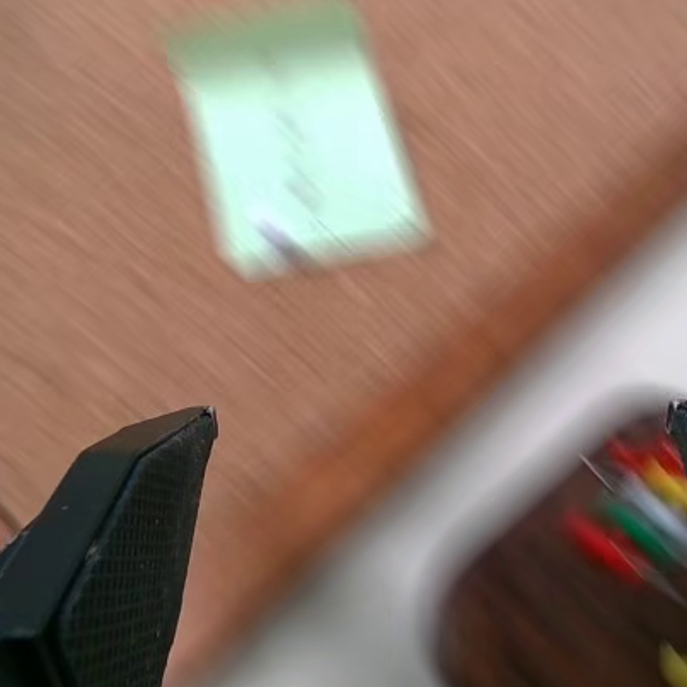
Q1. From this photo, how wide is the green note @ (311, 186), in centimetres?
A1. 5.4

Q2. Compute the depth of the green note @ (311, 186) in camera coordinates. I need it in centimetres.
A2. 17.8

